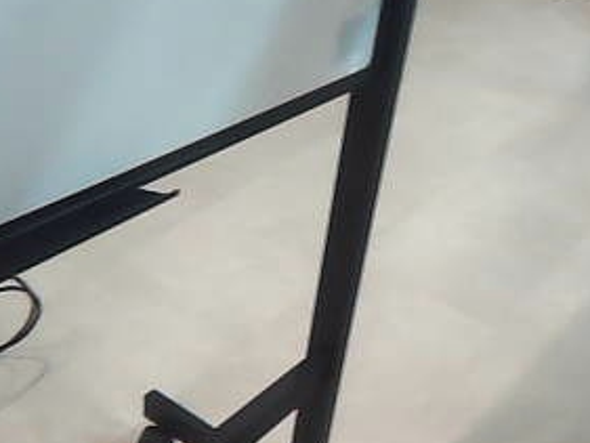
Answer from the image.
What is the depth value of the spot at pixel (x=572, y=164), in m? 2.22m
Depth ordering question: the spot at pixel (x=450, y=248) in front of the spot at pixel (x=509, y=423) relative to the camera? nope
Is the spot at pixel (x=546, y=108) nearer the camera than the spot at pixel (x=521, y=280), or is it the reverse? the spot at pixel (x=521, y=280)
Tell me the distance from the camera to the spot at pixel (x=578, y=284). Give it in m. 1.80m
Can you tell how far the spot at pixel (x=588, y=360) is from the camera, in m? 1.60m
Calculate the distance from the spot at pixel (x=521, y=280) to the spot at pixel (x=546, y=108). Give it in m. 0.84m
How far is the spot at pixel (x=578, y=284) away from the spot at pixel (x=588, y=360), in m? 0.23m
